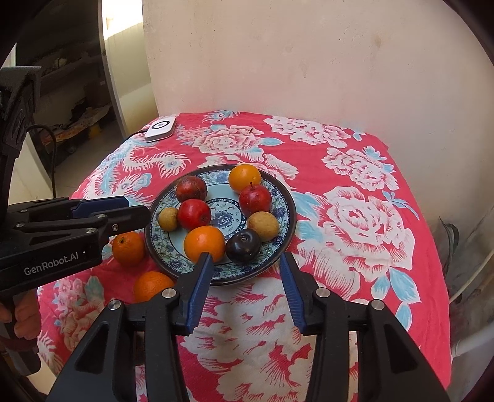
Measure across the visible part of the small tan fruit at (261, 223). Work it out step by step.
Physical size: about 2.6 cm
Edge pixels: (252, 214), (275, 236)
Size in the image = sqrt((275 - 252)^2 + (236 - 214)^2) = 32 px
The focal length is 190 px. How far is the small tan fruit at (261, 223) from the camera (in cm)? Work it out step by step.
Depth = focal length * physical size / size in the image = 190 * 2.6 / 32 = 15.4 cm
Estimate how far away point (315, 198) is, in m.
0.210
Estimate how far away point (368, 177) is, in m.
0.238
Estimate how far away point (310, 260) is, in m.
0.157
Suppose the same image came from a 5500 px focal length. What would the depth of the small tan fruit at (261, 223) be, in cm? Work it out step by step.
Depth = focal length * physical size / size in the image = 5500 * 2.6 / 32 = 446.9 cm
